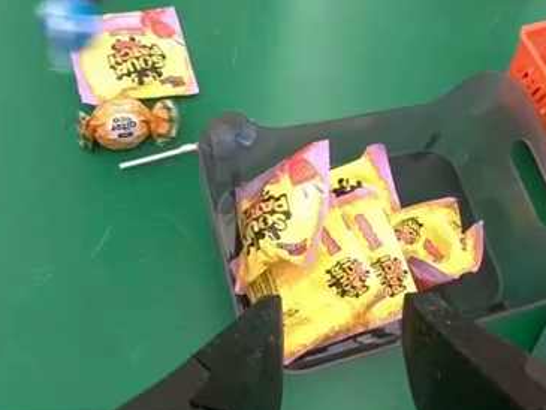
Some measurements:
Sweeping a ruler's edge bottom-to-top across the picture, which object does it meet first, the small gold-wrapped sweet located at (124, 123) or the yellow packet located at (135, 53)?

The small gold-wrapped sweet.

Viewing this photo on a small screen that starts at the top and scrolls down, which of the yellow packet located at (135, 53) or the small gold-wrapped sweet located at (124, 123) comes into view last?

The small gold-wrapped sweet.

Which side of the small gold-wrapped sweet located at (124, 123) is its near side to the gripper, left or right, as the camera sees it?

Right.

